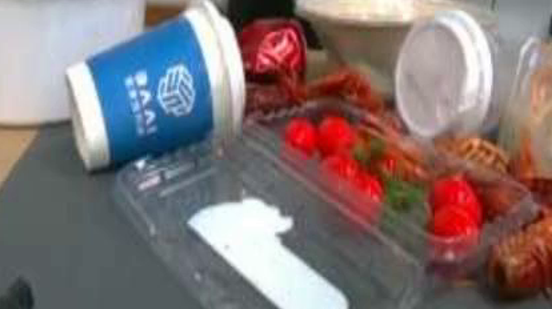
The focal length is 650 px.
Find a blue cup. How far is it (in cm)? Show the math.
Location: (164, 91)
Edge pixels: (70, 106), (240, 60)
Span in pixels = sqrt((240 - 70)^2 + (106 - 60)^2) = 176 px
Physical span ≈ 12.0 cm
Depth = focal length * physical span / span in pixels = 650 * 12.0 / 176 = 44.3 cm
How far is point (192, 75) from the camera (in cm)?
45.0
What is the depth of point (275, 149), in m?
0.434
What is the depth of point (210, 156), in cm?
45.1
